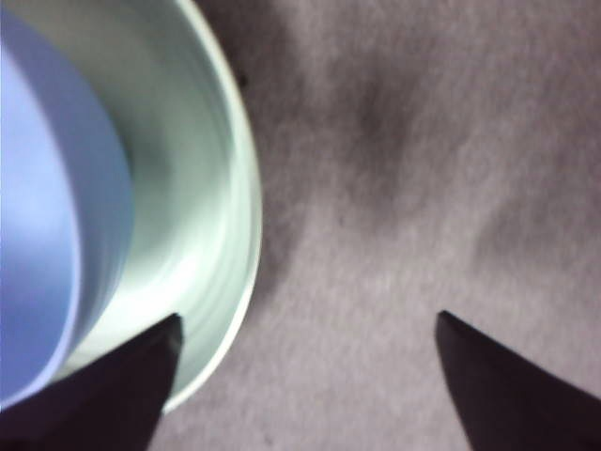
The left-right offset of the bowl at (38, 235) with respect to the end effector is 11.1 centimetres to the left.
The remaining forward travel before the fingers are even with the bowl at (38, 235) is 5.7 centimetres.
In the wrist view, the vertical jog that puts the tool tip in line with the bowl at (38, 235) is 0.5 centimetres up.
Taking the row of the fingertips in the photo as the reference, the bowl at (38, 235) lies above it.
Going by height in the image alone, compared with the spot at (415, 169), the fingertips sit lower.
